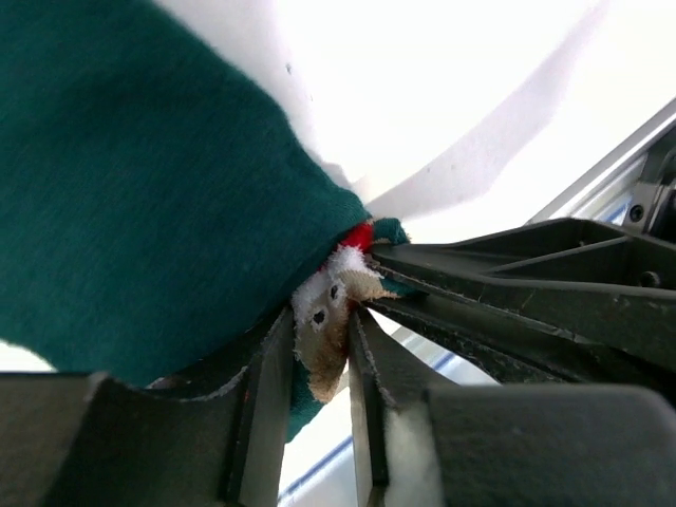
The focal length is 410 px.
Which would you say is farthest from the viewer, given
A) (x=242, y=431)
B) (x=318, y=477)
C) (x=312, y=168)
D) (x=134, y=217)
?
(x=318, y=477)

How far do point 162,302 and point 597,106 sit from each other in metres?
0.207

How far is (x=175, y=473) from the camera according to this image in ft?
0.168

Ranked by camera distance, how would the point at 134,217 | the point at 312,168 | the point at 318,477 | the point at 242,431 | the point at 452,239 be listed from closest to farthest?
the point at 242,431 < the point at 134,217 < the point at 312,168 < the point at 452,239 < the point at 318,477

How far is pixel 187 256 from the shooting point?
10.6 centimetres

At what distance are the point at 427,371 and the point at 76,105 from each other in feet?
0.285

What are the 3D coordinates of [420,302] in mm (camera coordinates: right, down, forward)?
(27, 15, 132)

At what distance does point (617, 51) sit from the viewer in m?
0.173

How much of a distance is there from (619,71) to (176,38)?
0.637 ft

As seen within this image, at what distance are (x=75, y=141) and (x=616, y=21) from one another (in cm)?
19.2

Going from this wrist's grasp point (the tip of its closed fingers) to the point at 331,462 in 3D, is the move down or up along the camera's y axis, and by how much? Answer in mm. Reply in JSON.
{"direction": "down", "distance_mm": 127}

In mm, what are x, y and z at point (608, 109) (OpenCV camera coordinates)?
(135, -73, 202)

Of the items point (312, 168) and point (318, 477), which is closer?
point (312, 168)

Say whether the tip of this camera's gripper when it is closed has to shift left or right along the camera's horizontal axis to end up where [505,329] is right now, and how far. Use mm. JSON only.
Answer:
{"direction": "right", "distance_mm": 56}

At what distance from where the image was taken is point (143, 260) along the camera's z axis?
10.2cm

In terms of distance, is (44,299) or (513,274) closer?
(44,299)

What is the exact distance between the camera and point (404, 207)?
16.0cm

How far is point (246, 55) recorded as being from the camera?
0.091 m

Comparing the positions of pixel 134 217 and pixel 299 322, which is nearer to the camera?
pixel 134 217

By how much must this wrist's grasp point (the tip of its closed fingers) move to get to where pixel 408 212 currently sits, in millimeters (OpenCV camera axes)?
(34, -35, 14)

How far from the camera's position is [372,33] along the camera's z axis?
0.345 feet

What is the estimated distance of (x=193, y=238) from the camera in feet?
0.344

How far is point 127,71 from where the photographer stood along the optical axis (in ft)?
0.262

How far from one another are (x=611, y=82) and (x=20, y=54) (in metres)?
0.218

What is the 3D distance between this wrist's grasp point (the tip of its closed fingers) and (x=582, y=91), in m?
0.147

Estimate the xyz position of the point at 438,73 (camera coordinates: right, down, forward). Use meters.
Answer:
(0.031, -0.056, 0.126)

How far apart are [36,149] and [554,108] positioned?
18.3 cm
